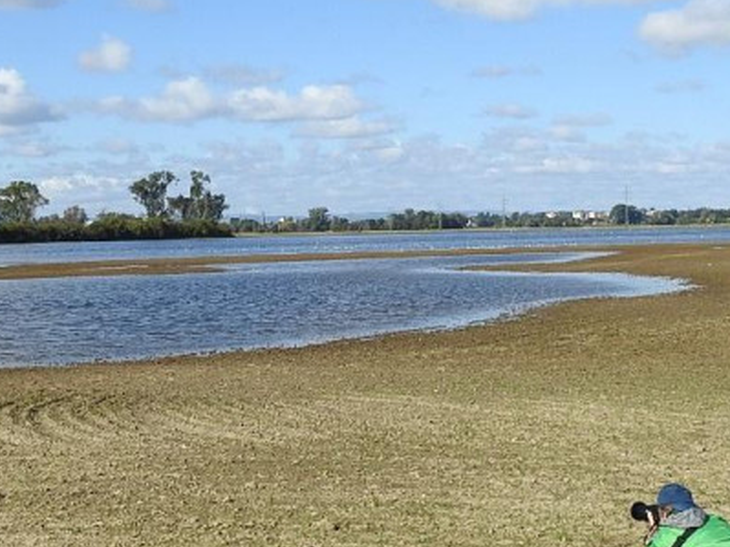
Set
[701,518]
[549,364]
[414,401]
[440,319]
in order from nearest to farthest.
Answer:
[701,518]
[414,401]
[549,364]
[440,319]

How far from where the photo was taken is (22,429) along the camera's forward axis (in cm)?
1494

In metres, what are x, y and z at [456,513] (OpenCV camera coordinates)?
(0.73, 1.91, 9.92)

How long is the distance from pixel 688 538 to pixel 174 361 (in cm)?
1779

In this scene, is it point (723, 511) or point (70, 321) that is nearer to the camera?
point (723, 511)

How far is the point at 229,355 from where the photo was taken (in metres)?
25.0

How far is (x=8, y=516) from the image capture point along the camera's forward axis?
10145mm

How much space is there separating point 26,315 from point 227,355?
14.6 meters

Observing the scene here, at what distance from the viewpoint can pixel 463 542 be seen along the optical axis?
8938 mm

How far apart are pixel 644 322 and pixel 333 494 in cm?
1922

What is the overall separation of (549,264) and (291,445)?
54.0 m

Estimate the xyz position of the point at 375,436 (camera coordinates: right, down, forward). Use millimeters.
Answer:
(120, 1808, 13789)

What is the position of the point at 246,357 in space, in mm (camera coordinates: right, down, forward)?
(-2333, 1652, 24276)

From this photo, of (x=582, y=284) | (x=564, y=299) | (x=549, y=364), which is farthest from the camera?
(x=582, y=284)

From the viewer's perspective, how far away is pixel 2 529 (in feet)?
31.9

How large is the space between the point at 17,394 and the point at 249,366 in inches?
197

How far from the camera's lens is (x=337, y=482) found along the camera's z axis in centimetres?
1126

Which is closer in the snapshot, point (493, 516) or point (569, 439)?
point (493, 516)

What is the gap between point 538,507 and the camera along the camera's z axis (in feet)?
32.9

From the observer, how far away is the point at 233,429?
14546 mm

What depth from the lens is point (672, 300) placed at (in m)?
35.8

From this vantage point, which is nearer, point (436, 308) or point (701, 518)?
point (701, 518)

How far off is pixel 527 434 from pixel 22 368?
42.0 ft
